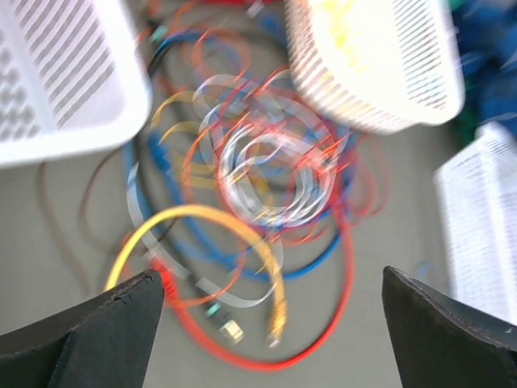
L/R of the white perforated plastic basket at 51,83 w.r.t. gripper = left
the white perforated plastic basket at 51,83 z distance from camera = 28.6 cm
